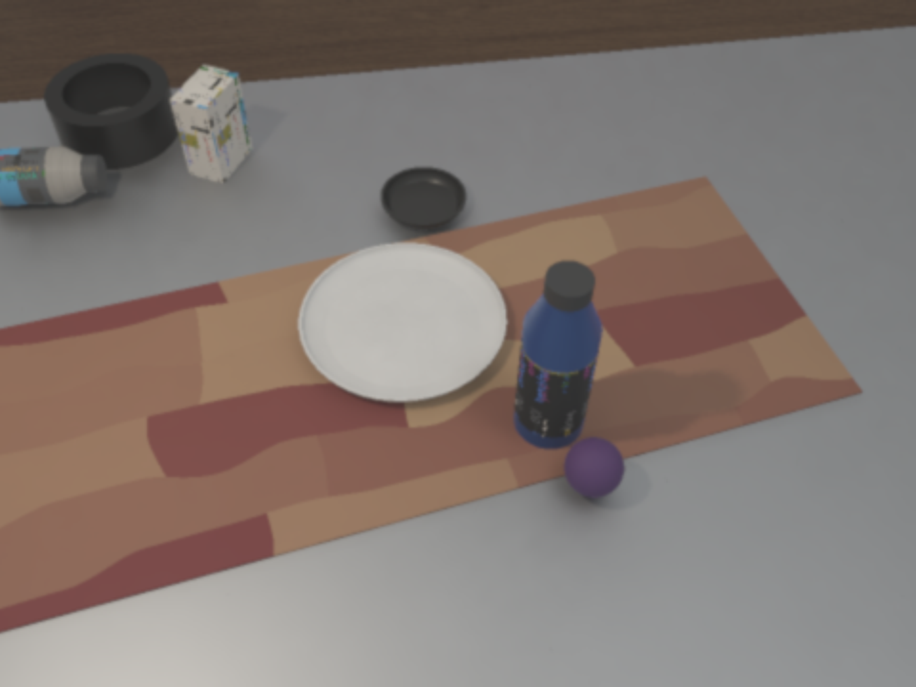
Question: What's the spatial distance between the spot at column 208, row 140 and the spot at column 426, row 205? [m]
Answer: 0.190

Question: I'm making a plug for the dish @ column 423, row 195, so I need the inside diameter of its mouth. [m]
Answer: 0.068

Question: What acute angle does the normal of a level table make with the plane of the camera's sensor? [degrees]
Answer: 51

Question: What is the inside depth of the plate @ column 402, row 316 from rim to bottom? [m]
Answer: 0.010

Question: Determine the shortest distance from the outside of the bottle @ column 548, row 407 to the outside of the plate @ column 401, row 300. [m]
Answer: 0.033

